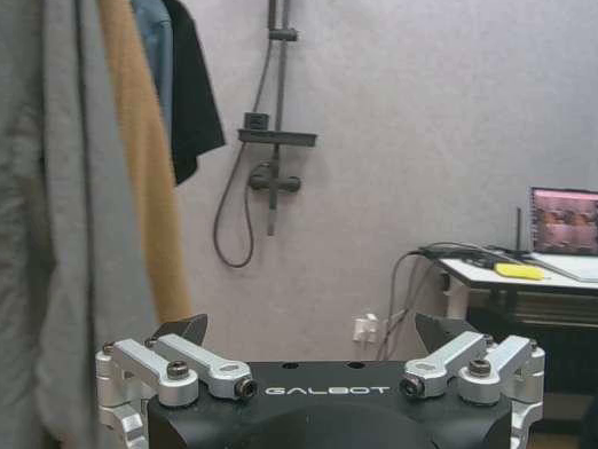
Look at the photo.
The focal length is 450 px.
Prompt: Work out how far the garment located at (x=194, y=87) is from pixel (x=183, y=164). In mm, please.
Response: ~103mm

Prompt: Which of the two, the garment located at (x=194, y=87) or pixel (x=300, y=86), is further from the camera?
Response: Pixel (x=300, y=86)

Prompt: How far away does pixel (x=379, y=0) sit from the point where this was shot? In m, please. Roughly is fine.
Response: ~1.63m

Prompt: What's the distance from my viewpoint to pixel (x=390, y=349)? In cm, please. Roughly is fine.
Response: ~177cm

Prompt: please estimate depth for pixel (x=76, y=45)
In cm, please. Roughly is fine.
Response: ~30cm

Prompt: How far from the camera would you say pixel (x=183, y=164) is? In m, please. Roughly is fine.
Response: ~0.60m

